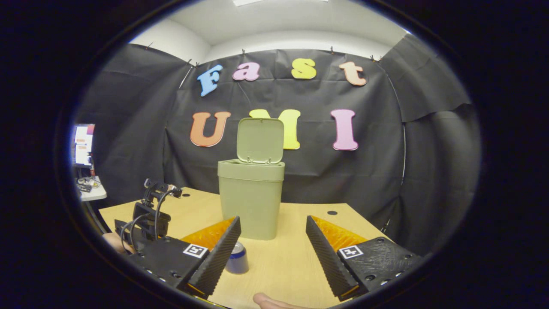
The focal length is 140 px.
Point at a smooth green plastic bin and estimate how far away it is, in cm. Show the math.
Pixel: (250, 174)
Edge pixels: (218, 177), (283, 179)
Span in the image = √((283 - 218)² + (179 - 177)²) = 65 px
Real span ≈ 18.3 cm
Depth = focal length × real span / span in the image = 140 × 18.3 / 65 = 39.4 cm
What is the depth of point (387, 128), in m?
0.677
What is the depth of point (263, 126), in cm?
54.0
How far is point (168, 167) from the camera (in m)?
0.889
